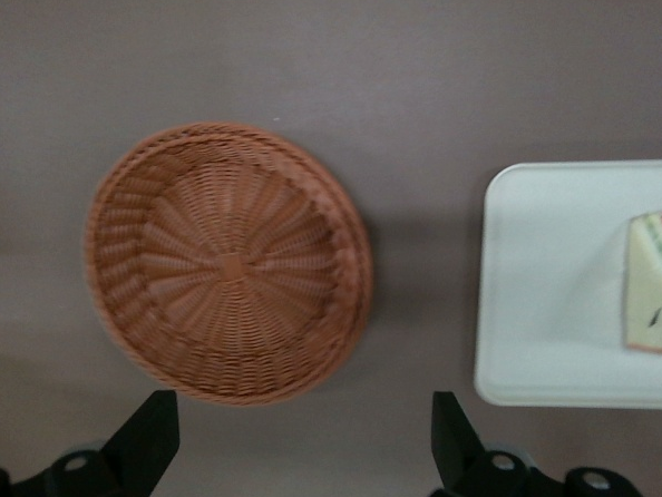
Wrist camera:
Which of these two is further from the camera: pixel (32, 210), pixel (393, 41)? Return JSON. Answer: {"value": "pixel (32, 210)"}
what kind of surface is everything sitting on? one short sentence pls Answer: Everything is on a plain, smooth grey surface.
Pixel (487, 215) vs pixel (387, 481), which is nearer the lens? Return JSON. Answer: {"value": "pixel (487, 215)"}
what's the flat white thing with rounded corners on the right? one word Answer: Tray
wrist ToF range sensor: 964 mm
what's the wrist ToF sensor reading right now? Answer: It reads 964 mm
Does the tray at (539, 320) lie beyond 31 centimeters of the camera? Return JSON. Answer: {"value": true}
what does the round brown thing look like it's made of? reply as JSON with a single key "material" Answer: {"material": "wicker"}
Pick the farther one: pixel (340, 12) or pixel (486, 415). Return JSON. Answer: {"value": "pixel (486, 415)"}
